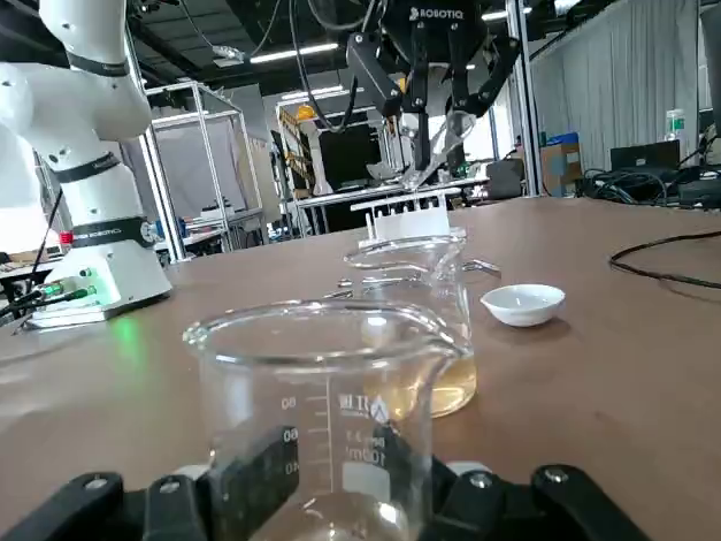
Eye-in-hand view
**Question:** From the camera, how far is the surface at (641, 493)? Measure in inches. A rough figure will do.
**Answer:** 7 inches from the camera.

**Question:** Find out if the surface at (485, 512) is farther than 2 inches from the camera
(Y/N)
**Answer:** Y

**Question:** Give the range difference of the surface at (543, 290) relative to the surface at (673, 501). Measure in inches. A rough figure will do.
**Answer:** by 8 inches

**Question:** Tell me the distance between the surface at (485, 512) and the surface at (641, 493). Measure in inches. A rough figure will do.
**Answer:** That's roughly 5 inches.

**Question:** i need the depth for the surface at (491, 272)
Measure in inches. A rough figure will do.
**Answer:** Somewhere near 23 inches.

